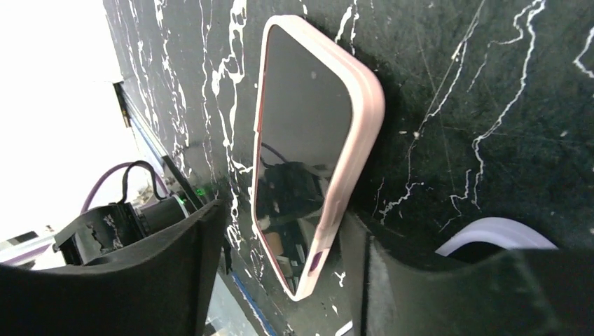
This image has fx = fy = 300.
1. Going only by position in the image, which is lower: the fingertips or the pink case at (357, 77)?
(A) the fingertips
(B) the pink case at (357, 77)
A
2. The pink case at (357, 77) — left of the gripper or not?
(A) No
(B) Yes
A
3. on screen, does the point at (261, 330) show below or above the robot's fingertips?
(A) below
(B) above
A
